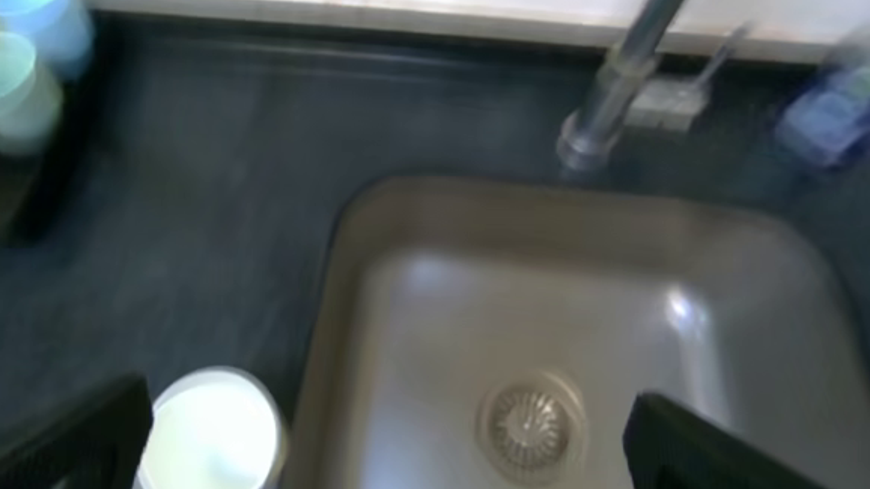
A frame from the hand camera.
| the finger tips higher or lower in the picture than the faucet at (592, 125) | lower |
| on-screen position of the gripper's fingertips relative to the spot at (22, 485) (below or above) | above |
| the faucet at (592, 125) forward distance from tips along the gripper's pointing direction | 0.35 m |
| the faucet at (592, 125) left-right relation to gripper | right |
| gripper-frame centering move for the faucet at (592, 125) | right by 0.17 m / down by 0.04 m |
